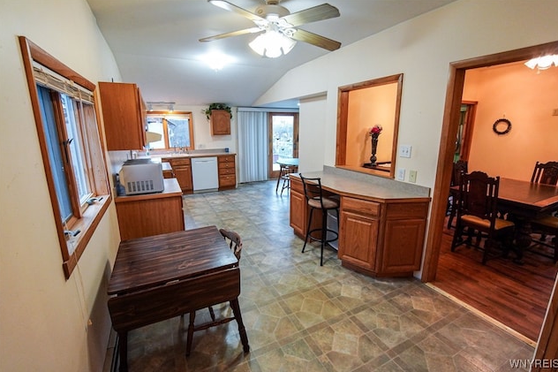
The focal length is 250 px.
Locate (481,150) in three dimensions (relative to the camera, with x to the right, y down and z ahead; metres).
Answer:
(4.07, -0.71, 5.08)

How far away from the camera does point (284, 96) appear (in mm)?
4828

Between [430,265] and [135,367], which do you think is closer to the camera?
[135,367]

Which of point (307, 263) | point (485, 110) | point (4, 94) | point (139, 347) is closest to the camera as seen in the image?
point (4, 94)

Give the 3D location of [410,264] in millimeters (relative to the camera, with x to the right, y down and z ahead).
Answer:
(1363, 817, 2632)

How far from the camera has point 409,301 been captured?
234cm

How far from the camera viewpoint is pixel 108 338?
183 cm

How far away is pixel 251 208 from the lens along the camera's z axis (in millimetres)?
5010

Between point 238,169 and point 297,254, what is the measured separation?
14.1ft

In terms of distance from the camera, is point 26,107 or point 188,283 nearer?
point 26,107

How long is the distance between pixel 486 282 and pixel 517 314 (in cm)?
46

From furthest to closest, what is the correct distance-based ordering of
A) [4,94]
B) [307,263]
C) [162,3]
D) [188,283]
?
[307,263] → [162,3] → [188,283] → [4,94]

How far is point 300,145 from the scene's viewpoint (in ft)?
15.1

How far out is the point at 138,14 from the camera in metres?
2.41

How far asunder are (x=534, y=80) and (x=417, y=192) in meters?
3.84

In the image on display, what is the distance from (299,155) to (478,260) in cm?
298

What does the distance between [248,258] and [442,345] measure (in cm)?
204

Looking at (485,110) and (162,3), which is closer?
(162,3)

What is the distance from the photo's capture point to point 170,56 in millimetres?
3775

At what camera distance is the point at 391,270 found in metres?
2.63

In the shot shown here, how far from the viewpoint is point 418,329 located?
79.4 inches

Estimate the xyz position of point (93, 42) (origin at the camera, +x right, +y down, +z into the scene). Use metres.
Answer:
(-1.61, -1.24, 2.20)

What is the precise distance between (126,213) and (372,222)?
98.8 inches
